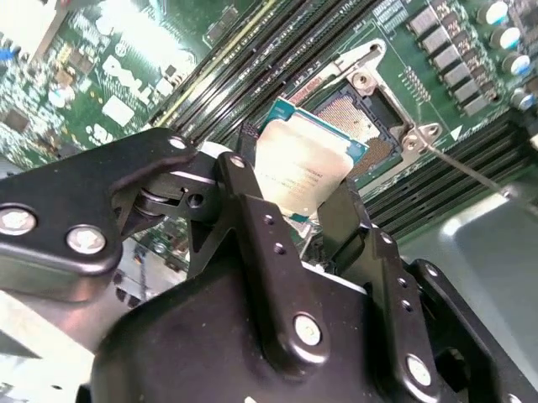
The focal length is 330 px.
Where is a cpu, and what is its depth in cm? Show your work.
Position in the image: (308, 156)
Endpoints: (258, 138), (337, 186)
Apparent size = √((337 - 258)² + (186 - 138)²) = 92 px
Actual size ≈ 4.2 cm
Depth = focal length · actual size / apparent size = 330 · 4.2 / 92 = 15.1 cm
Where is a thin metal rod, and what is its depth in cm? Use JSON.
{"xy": [466, 169], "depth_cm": 18.8}
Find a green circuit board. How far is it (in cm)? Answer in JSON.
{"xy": [109, 75], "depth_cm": 16.4}
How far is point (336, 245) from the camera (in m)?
0.14
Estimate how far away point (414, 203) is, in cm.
20.4
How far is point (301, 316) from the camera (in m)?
0.07
